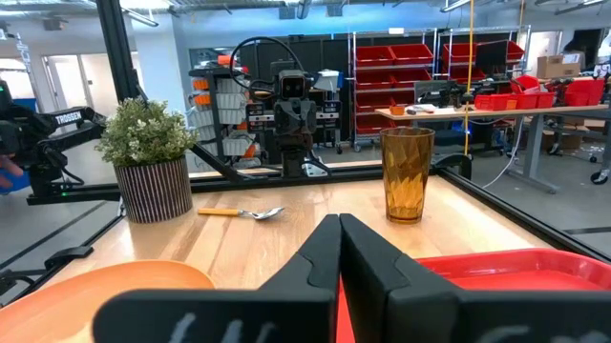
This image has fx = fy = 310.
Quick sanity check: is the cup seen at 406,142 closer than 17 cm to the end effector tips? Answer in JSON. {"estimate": false}
